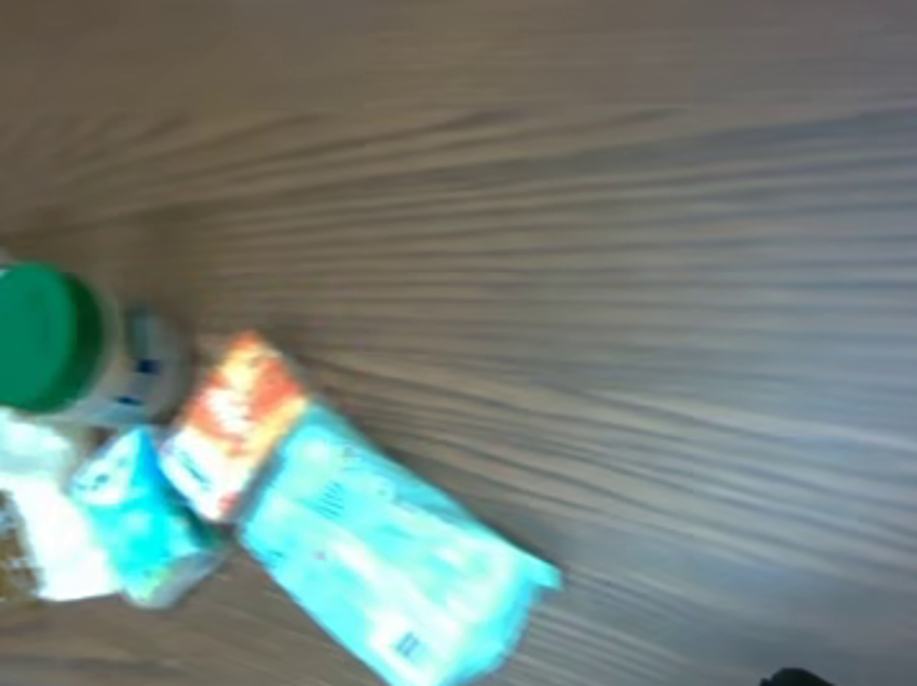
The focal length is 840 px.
the teal packet at (401, 574) span across - 75 millimetres
est. length of the teal packet at (401, 574) - 118 millimetres
the jar lid at (37, 345) depth estimate - 359 millimetres
